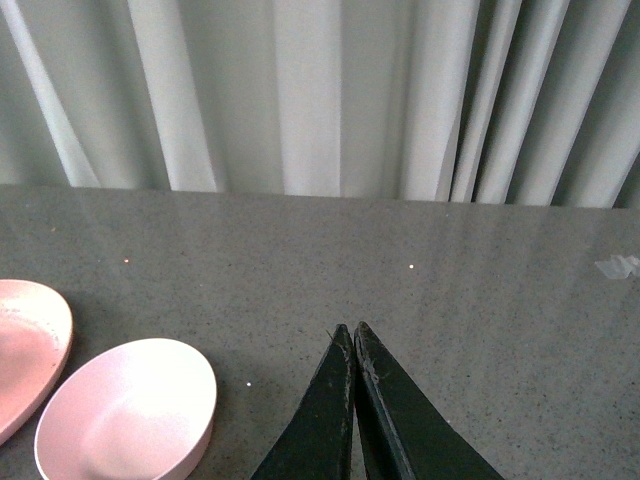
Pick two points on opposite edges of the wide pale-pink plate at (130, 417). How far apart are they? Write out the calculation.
True size ≈ 12.2 cm
Edges: (45, 409), (214, 409)
Size in the image = 214 - 45 = 169 px
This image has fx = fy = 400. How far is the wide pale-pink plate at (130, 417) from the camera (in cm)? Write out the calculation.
Depth = focal length · true size / size in the image = 400 · 12.2 / 169 = 28.9 cm
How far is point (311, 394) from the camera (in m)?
0.073
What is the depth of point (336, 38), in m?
0.482
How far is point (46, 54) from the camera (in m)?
0.516
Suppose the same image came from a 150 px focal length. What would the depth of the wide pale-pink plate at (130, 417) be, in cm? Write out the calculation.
Depth = focal length · true size / size in the image = 150 · 12.2 / 169 = 10.8 cm
